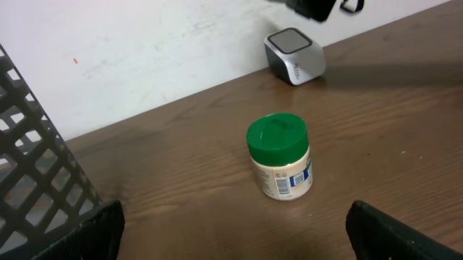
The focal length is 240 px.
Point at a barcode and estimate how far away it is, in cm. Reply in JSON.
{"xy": [282, 181], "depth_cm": 25.6}
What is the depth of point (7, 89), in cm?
18.9
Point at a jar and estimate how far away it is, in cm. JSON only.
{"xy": [277, 137], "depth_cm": 24.7}
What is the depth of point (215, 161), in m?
0.372
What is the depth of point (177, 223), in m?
0.295
